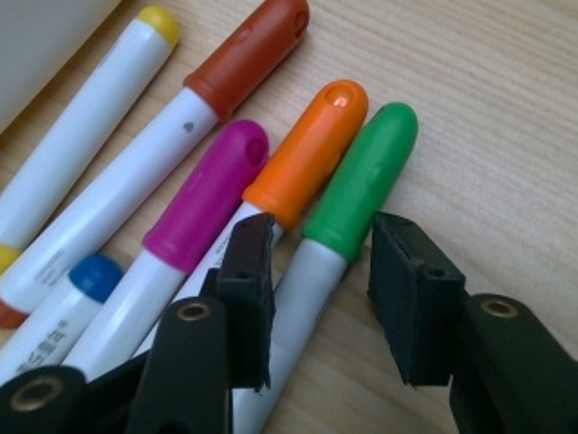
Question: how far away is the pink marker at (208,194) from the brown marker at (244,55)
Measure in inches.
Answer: 1.7

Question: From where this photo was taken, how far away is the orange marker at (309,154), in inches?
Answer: 4.4

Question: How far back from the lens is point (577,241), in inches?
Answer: 4.3

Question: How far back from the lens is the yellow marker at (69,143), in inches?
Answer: 4.8

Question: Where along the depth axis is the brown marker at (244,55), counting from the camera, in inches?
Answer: 4.6

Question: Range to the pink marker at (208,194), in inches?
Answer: 4.3

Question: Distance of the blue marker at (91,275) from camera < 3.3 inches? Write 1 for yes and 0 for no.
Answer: 0

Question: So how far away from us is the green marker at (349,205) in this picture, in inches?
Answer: 4.1

